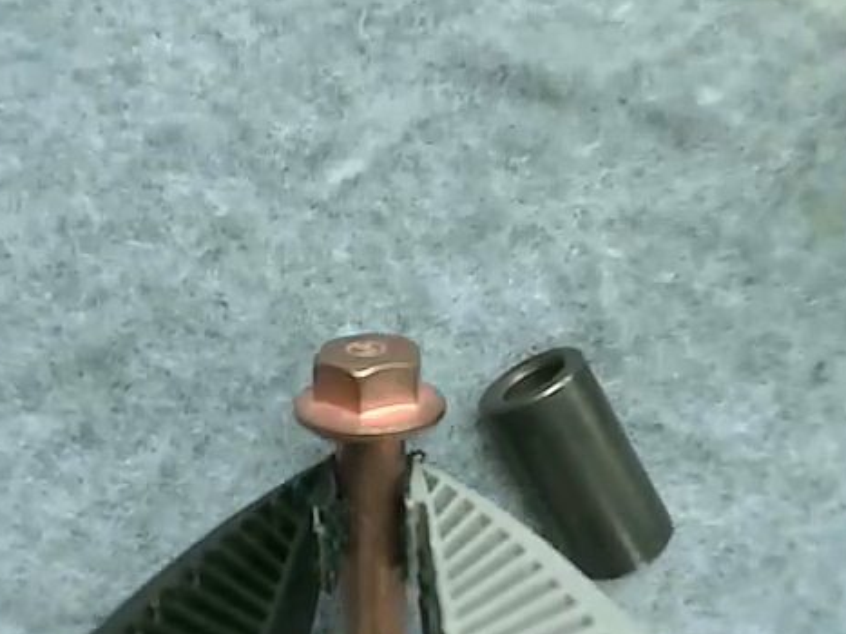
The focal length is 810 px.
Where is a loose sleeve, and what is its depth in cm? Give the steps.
Position in the image: (580, 459)
Endpoints: (518, 364), (633, 572)
Apparent span = sqrt((633 - 518)^2 + (572 - 364)^2) = 238 px
Actual span ≈ 3.7 cm
Depth = focal length * actual span / apparent span = 810 * 3.7 / 238 = 12.6 cm
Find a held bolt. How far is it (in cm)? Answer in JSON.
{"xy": [372, 406], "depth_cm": 11.2}
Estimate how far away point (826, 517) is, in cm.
14.6
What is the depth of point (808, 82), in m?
0.131
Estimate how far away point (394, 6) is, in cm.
12.3
